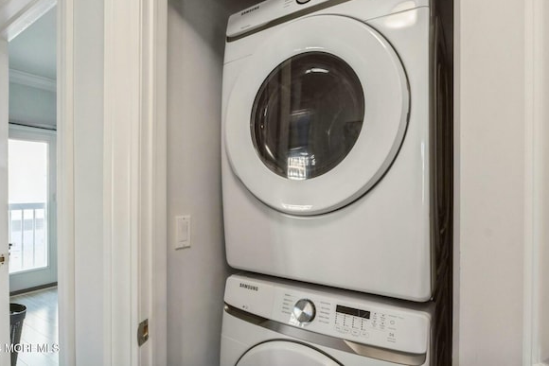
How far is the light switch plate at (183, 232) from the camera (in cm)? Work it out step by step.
Edge pixels: (182, 215), (182, 248)
Real size ≈ 10.7 cm
Apparent size = 248 − 215 = 33 px
Focal length ≈ 310 px
Depth = focal length × real size / apparent size = 310 × 10.7 / 33 = 100.5 cm
